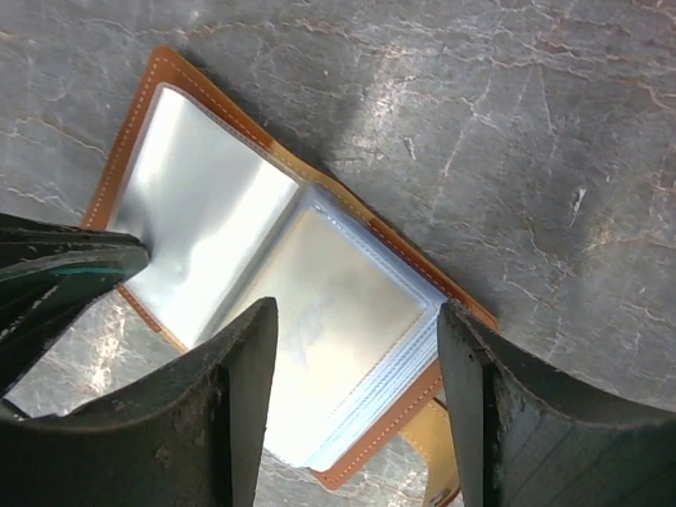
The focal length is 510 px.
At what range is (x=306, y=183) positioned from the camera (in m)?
0.18

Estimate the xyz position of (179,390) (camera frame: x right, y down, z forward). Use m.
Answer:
(-0.026, 0.023, 0.085)

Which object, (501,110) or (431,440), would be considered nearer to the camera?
(501,110)

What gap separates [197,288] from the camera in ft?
0.67

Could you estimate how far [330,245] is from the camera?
7.06 inches

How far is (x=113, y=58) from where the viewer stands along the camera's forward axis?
0.20m

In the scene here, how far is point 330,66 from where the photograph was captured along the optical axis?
0.560ft

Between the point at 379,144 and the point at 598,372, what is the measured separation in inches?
4.17

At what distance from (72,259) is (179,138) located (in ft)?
0.18

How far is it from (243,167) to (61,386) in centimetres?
16.8

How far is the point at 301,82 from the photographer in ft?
0.58

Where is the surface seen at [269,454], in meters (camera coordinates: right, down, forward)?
(-0.030, 0.089, 0.224)

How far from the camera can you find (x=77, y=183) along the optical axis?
224 mm

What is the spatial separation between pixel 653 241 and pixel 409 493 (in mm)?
133

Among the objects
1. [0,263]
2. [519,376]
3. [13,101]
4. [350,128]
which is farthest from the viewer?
[13,101]

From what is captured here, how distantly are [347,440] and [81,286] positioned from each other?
0.12m

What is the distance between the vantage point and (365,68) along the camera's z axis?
0.17m

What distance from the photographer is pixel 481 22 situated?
15.0 cm

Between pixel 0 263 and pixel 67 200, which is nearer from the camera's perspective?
pixel 0 263

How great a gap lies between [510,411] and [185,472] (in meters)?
0.05

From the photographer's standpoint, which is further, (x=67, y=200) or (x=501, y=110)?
(x=67, y=200)

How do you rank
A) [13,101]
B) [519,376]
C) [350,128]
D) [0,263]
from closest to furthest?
[519,376] → [0,263] → [350,128] → [13,101]

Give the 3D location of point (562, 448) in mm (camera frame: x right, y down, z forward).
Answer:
(27, 23, 59)
